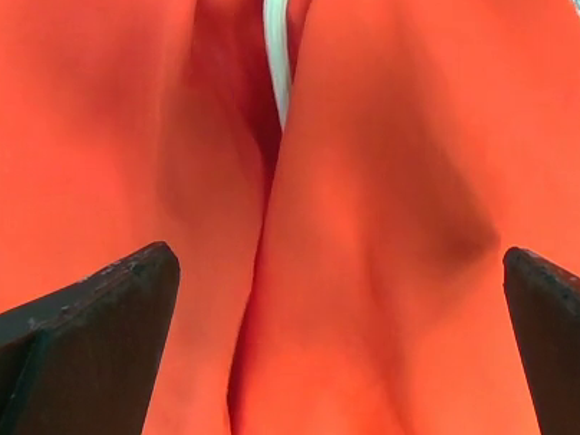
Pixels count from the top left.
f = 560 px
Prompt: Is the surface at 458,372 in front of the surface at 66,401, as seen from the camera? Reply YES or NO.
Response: NO

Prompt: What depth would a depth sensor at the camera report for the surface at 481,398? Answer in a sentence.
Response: From where the picture was taken, the surface at 481,398 is about 181 millimetres away.

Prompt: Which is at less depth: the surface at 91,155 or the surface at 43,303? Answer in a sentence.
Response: In the depth comparison of the surface at 91,155 and the surface at 43,303, the closer one is the surface at 43,303.

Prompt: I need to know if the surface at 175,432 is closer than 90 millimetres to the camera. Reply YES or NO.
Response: NO

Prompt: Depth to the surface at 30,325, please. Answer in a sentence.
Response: The depth at the surface at 30,325 is 95 millimetres.

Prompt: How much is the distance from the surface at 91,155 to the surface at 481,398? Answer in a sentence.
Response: From the surface at 91,155 to the surface at 481,398 it is 147 millimetres.

